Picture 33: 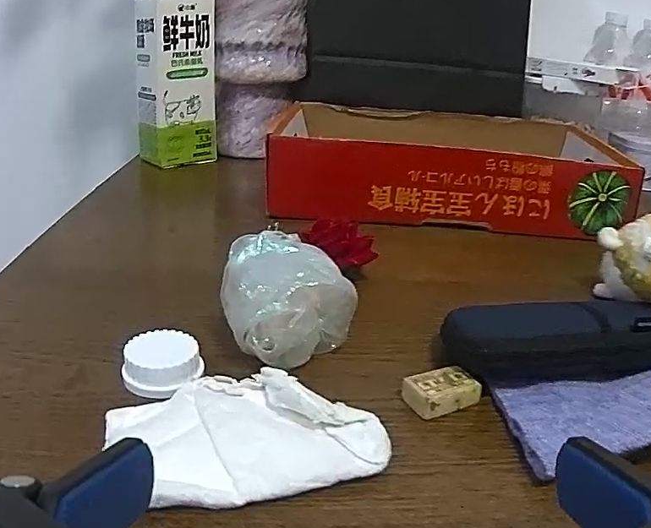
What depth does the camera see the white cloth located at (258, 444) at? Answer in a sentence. It's 24.3 cm away.
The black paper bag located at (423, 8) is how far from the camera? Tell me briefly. 69.1 cm.
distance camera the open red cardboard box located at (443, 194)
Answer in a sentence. It's 51.9 cm away.
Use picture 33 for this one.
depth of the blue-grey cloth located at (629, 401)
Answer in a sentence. It's about 26.7 cm away.
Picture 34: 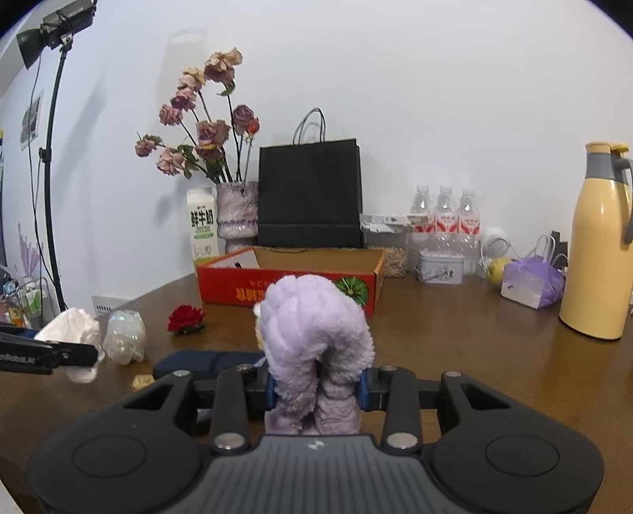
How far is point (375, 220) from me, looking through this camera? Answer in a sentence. Point (375, 220) sits about 65.9 cm away.
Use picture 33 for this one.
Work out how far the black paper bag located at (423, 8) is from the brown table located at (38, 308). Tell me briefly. 54.4 cm
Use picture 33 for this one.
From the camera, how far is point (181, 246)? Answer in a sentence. I'd say 47.4 cm.
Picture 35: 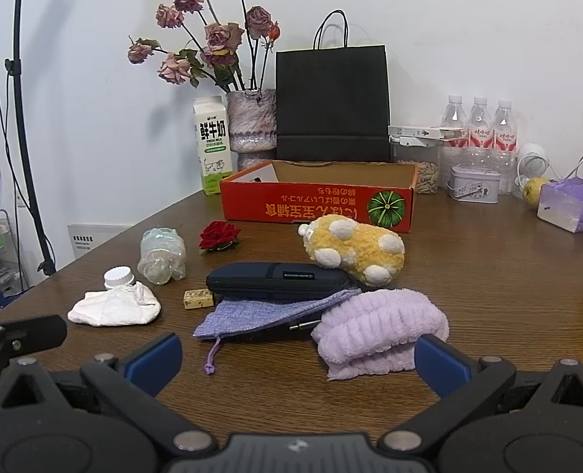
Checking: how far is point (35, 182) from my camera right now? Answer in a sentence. It's roughly 127.2 cm from the lens.
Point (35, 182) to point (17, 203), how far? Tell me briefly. 25.7 cm
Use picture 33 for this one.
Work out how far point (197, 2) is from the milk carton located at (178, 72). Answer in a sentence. I get 8.3 cm.
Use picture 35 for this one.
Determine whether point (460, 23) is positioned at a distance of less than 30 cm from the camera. No
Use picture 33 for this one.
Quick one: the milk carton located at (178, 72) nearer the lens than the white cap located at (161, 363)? No
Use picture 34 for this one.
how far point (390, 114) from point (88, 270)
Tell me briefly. Best guess: 140.4 cm.
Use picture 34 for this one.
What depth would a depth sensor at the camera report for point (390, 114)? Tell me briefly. About 67.1 cm from the camera.
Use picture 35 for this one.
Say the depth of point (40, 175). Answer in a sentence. I'd estimate 124.9 cm.
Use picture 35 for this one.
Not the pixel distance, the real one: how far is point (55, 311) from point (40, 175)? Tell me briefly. Close to 123.8 cm.
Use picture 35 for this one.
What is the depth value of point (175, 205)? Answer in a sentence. It's about 77.6 cm away.
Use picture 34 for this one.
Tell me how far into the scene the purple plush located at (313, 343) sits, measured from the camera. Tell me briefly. Somewhere near 9.7 cm.
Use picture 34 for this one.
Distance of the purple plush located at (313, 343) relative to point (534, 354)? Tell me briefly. 36.2 cm or so.
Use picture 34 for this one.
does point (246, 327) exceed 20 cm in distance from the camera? Yes
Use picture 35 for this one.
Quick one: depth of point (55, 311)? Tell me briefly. 36.7 cm or so.
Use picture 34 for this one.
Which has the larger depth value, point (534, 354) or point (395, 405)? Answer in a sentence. Point (534, 354) is farther.
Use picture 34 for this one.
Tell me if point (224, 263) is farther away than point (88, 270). No
